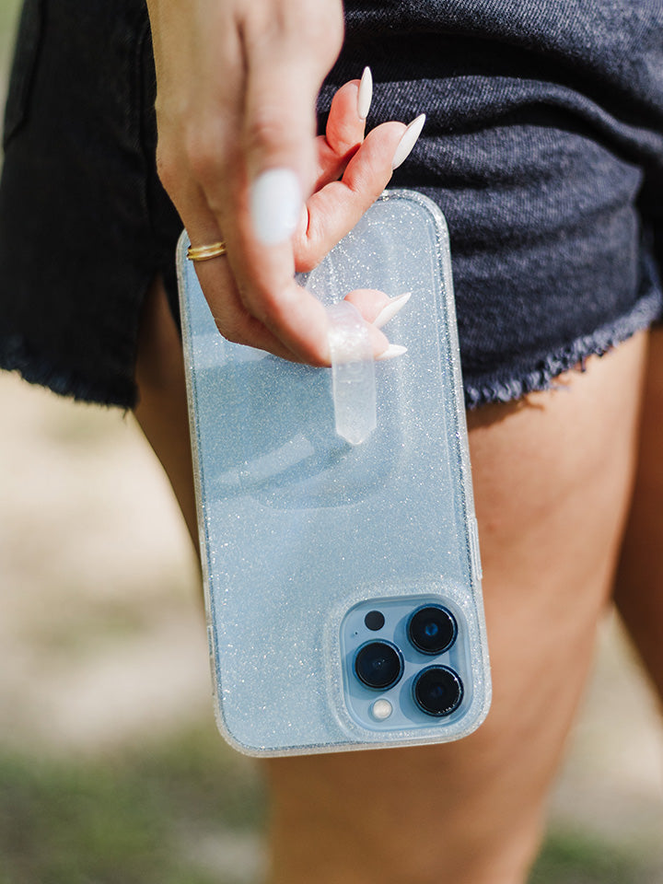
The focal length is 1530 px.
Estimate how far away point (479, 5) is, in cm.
43.1
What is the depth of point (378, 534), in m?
0.45
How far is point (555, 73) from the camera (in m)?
0.46
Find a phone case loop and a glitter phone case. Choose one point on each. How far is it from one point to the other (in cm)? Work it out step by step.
Phone case loop: at (351, 373), depth ~ 42.4 cm
Glitter phone case: at (339, 517), depth ~ 45.1 cm
Offset in the image plane ~ 4.1 cm
Depth offset = 45.1 - 42.4 = 2.7 cm
Distance = sqrt(offset in the image plane**2 + depth offset**2) = sqrt(4.1**2 + 2.7**2) = 4.9 cm
